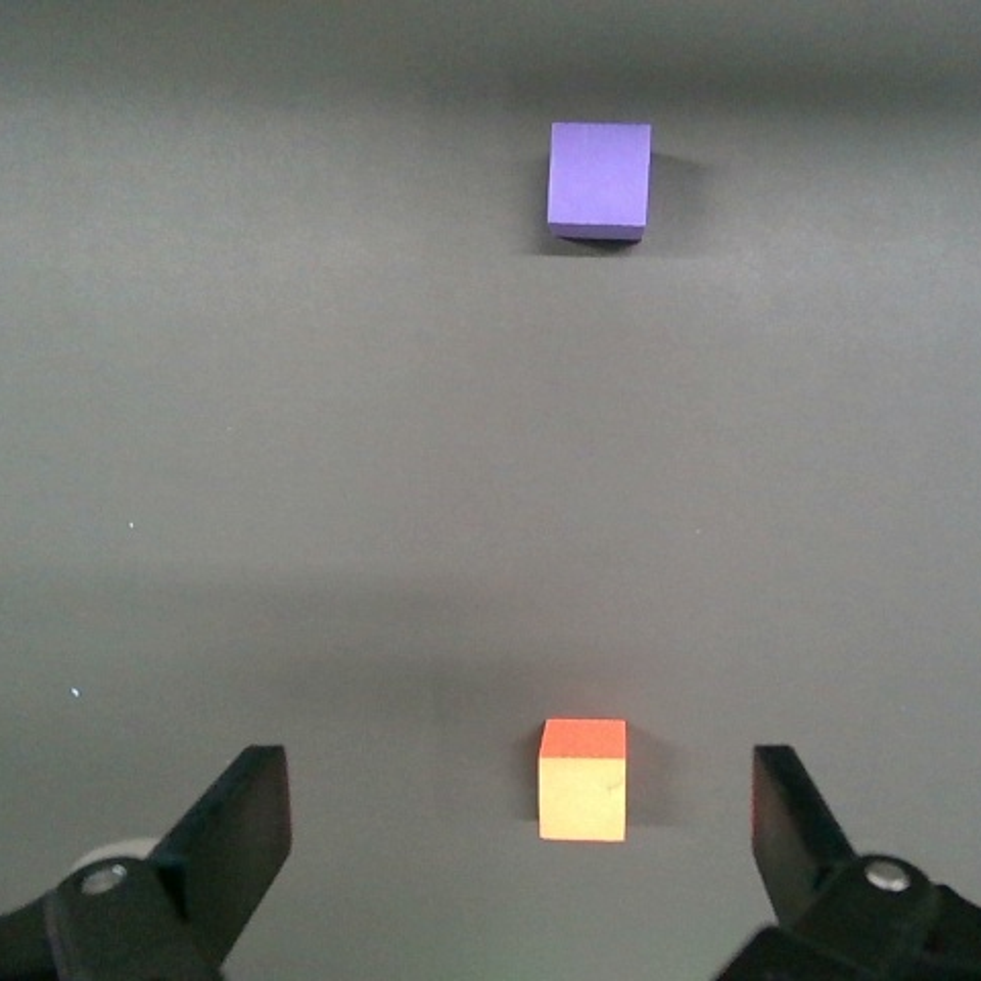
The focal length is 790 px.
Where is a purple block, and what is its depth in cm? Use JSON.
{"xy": [599, 158], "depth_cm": 48.0}
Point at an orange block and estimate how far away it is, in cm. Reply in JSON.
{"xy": [581, 755], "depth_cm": 55.4}
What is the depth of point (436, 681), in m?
0.61
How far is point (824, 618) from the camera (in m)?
0.58
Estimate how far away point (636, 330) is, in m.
0.55
